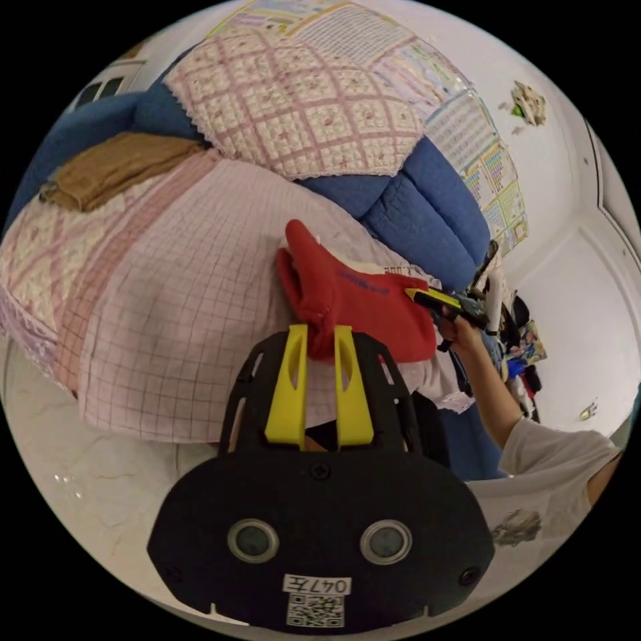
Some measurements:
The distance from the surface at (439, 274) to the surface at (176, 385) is 1.48m.
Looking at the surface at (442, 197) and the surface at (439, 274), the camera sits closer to the surface at (442, 197).
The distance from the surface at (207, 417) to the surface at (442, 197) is 1.38m.
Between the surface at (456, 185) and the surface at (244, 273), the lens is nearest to the surface at (244, 273).
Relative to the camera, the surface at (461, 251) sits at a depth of 1.11m.
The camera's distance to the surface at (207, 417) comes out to 0.19m.
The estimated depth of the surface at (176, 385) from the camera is 0.18m.
